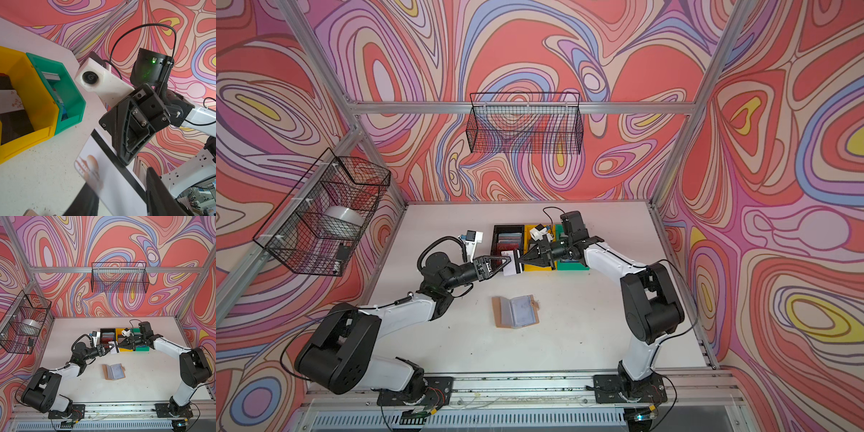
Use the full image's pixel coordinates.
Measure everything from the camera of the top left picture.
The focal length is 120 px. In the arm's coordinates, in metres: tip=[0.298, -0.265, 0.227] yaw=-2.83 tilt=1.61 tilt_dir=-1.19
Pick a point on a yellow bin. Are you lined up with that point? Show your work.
Yellow bin: pixel (4, 99)
Where the gripper would land if lowered straight down: (114, 178)
Offset right in the picture: about -0.139 m
Offset up in the picture: about 0.161 m
Picture right, in the arm's axes = (cos(yaw), sin(yaw)) = (cos(-2.83), sin(-2.83)) = (-0.952, -0.307)
Picture up, in the arm's axes = (-sin(yaw), cos(yaw)) = (0.307, -0.952)
Move = offset right * picture right + offset up * picture up = -0.139 * (-0.952, -0.307) + 0.161 * (0.307, -0.952) = (0.182, -0.111) m
New position = tip + move = (0.298, -0.265) + (0.182, -0.111) = (0.480, -0.376) m
Distance to move = sqrt(0.182^2 + (-0.111)^2) = 0.213 m
Lined up (within 0.02 m)? 0.213 >= 0.02, so no
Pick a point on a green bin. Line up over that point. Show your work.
Green bin: pixel (52, 76)
Where the gripper would land if lowered straight down: (114, 178)
Offset right in the picture: about -0.138 m
Offset up in the picture: about 0.287 m
Picture right, in the arm's axes = (cos(yaw), sin(yaw)) = (cos(-2.83), sin(-2.83)) = (-0.952, -0.307)
Picture up, in the arm's axes = (-sin(yaw), cos(yaw)) = (0.307, -0.952)
Move = offset right * picture right + offset up * picture up = -0.138 * (-0.952, -0.307) + 0.287 * (0.307, -0.952) = (0.219, -0.231) m
New position = tip + move = (0.298, -0.265) + (0.219, -0.231) = (0.517, -0.496) m
Distance to move = sqrt(0.219^2 + (-0.231)^2) = 0.318 m
Lined up before moving (within 0.02 m)? 0.318 >= 0.02, so no
